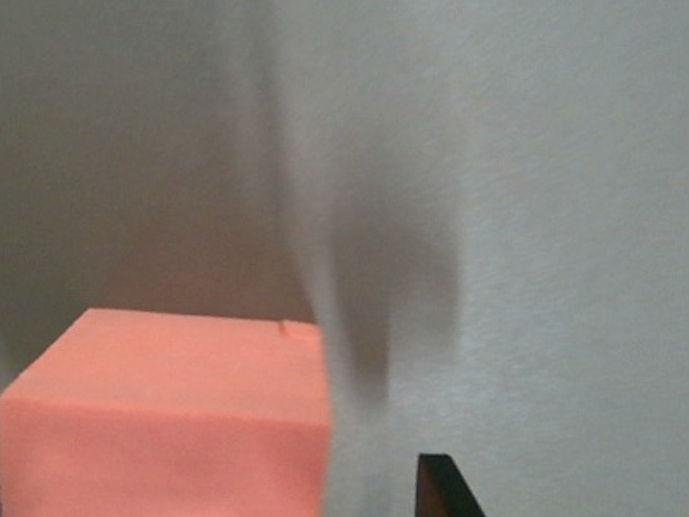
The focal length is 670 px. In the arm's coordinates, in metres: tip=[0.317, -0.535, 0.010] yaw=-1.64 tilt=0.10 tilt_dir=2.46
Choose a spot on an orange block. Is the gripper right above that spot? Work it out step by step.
Orange block: at (161, 439)
Spot straight below the gripper: (222, 487)
Offset right in the picture ≈ -0.003 m
Offset up in the picture ≈ 0.036 m
Picture right, in the arm's axes = (cos(yaw), sin(yaw)) = (cos(-1.64), sin(-1.64)) = (-0.069, -0.998)
Picture up, in the arm's axes = (-sin(yaw), cos(yaw)) = (0.998, -0.069)
Move = offset right × picture right + offset up × picture up = -0.003 × (-0.069, -0.998) + 0.036 × (0.998, -0.069) = (0.036, 0.001) m
Goal = tip + move = (0.317, -0.535) + (0.036, 0.001) = (0.353, -0.534) m
Length of the move = √(0.036² + 0.001²) = 0.036 m
Lined up (within 0.02 m)? 0.036 ≥ 0.02, so no
